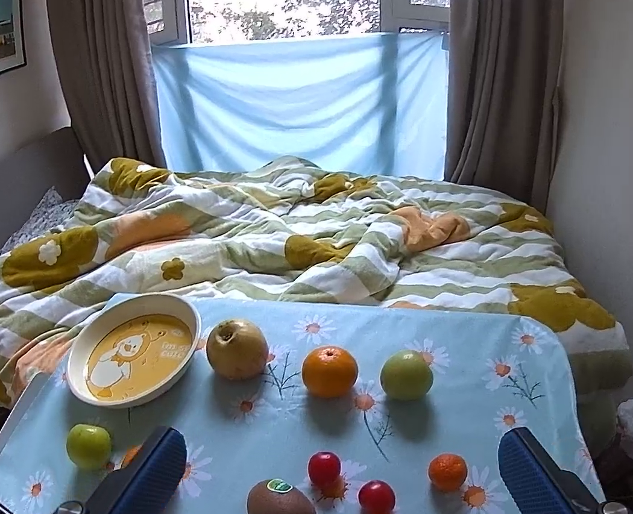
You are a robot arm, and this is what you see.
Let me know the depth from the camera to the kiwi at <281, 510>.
Approximately 9.3 in.
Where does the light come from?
Daylight from the window.
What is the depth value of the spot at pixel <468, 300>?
About 28.5 in from the camera.
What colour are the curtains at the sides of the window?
The curtains are greyish brown.
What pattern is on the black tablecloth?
It's light blue, with daisies.
